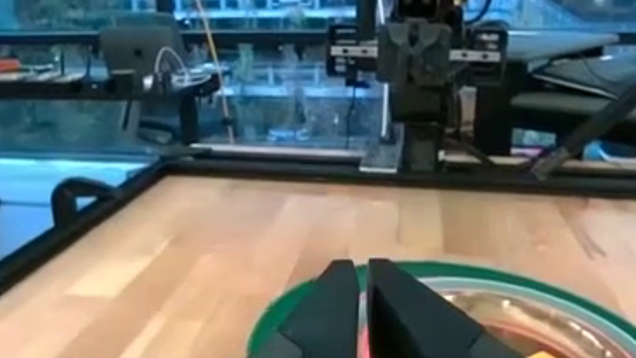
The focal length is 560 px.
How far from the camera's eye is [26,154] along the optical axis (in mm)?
3699

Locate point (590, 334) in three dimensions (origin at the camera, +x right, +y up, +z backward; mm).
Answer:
(177, -101, -366)

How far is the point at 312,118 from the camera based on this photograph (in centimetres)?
352.9

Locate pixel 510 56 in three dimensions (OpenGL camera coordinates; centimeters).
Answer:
(36.8, 23.6, -108.5)

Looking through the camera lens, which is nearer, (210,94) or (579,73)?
(579,73)

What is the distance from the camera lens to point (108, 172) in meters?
3.45

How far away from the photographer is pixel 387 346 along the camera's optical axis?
85mm

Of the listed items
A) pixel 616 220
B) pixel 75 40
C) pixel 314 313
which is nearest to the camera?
pixel 314 313

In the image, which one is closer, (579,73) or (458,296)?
(458,296)

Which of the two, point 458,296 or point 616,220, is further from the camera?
point 616,220

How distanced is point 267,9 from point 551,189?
299.7 centimetres

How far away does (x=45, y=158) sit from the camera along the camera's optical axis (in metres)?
3.69

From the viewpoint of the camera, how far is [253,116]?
3.56m

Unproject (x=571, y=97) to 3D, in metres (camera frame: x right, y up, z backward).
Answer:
(0.460, 0.148, -1.031)

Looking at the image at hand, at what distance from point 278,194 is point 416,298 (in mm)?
657

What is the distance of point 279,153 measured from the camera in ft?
2.88

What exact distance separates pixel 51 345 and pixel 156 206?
0.968 ft

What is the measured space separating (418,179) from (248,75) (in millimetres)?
2875

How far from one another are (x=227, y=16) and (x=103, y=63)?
125.6 cm

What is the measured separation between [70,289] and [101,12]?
347.5 centimetres

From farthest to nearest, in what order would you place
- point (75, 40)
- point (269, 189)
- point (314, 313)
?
point (75, 40), point (269, 189), point (314, 313)

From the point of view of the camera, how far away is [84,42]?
3586 mm

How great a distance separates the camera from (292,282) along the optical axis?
1.692ft
